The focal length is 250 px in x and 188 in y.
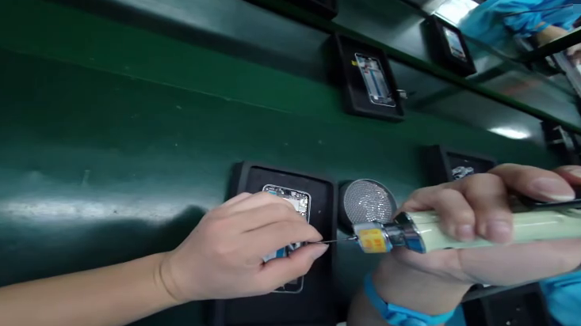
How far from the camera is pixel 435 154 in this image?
0.653 m

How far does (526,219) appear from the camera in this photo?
0.164 meters

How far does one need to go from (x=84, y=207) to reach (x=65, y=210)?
15 millimetres

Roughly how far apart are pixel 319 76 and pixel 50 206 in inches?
19.52

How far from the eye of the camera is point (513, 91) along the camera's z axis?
1.373m

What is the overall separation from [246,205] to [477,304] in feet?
1.729

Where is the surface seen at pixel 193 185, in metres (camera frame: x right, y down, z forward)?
(-0.117, 0.036, 0.286)

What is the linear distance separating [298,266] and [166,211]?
16.5cm

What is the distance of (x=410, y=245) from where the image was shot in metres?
0.173

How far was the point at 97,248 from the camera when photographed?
0.211 metres

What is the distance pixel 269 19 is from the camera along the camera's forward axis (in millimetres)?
506

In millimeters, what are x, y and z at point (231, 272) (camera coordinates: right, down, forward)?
(-38, 95, 155)

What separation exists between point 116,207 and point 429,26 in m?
1.099

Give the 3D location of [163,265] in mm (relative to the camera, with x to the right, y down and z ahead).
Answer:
(-96, 104, 173)

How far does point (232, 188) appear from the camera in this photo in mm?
317

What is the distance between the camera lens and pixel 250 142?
36.0 cm

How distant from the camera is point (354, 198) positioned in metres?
0.413

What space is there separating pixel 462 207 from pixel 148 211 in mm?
265
